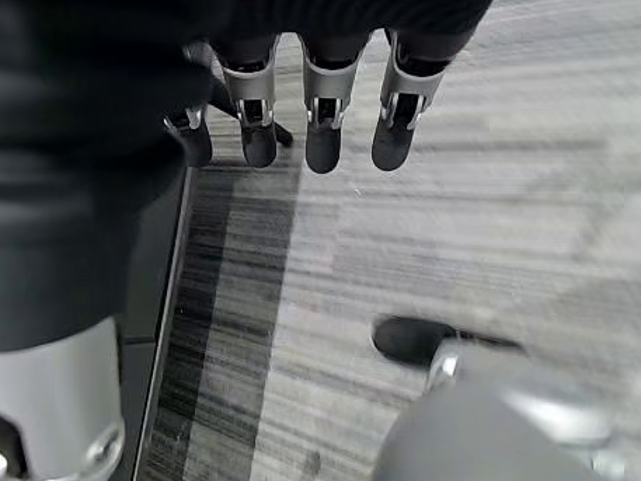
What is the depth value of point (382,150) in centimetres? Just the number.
17.7
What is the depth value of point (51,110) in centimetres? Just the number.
5.2
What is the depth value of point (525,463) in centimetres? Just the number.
18.3
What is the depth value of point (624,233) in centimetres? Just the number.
52.6
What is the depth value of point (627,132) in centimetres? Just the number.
54.2
